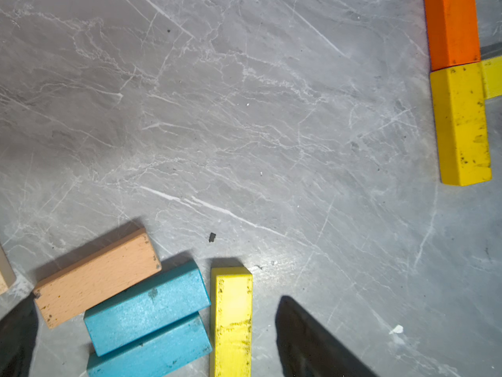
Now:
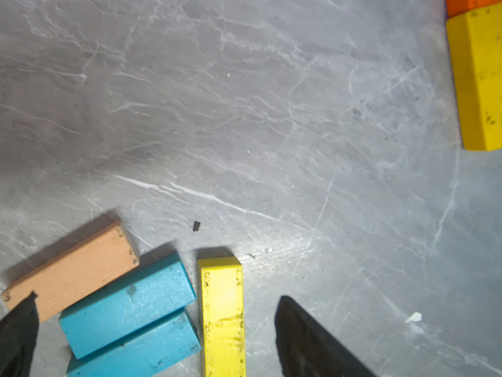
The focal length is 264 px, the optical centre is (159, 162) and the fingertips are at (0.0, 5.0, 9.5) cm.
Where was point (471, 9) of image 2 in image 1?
[450, 66]
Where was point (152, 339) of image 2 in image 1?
[169, 339]
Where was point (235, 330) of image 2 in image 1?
[243, 334]
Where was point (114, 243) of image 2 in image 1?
[140, 248]
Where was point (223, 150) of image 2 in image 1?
[239, 170]
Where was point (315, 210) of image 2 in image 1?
[316, 229]
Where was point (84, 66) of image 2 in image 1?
[121, 86]
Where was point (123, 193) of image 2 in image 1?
[149, 203]
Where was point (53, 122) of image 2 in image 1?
[90, 135]
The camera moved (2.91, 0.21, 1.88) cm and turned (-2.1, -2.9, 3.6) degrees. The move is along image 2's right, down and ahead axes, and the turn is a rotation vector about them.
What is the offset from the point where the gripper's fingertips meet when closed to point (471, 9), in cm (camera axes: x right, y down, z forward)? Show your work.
Match in image 1: (450, 66)
Lens distortion: small, but non-square pixels can throw off triangulation
Depth by eye ≈ 17.6 cm
Right of the camera ≈ 20.9 cm
Down from the camera ≈ -9.5 cm
Offset = (right, down, depth) − fingertips = (20.9, -9.5, 17.6) − (0.0, 5.0, 9.5) = (20.9, -14.5, 8.1) cm
Between the fingers? no
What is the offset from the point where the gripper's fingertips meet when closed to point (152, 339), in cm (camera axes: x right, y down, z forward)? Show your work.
Match in image 1: (169, 339)
Lens distortion: small
Without the rotation = (169, 339) rotated by (2.1, 2.9, -3.6) degrees = (193, 325)
Disparity in x = 193 − 152 = 41 px
Pixels from centre = 193 − 159 = 34 px
Depth = (focal length × move right − pixels from centre × move ahead) ÷ disparity = (264 × 2.91 − 34 × 1.88) ÷ 41 = (768.24 − 63.92) ÷ 41 = 704.32 ÷ 41 = 17.2 cm
Right of the camera ≈ -0.4 cm
Down from the camera ≈ 10.8 cm
Offset = (right, down, depth) − fingertips = (-0.4, 10.8, 17.2) − (0.0, 5.0, 9.5) = (-0.4, 5.8, 7.7) cm
Between the fingers? no
